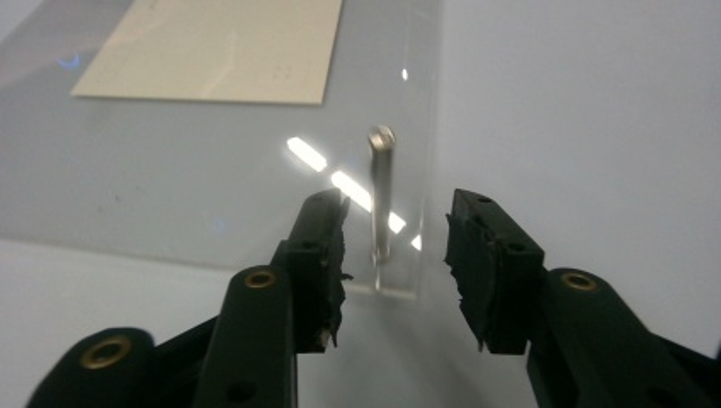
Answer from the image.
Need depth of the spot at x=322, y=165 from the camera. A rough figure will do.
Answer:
17 cm
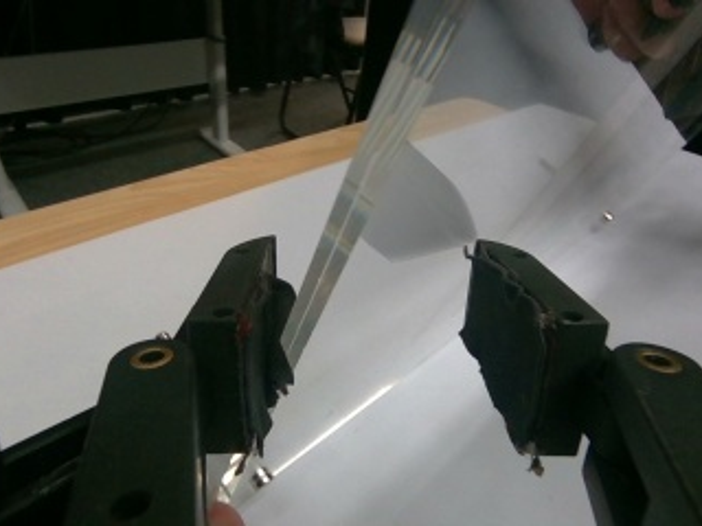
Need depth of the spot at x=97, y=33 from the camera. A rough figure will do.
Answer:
164 cm
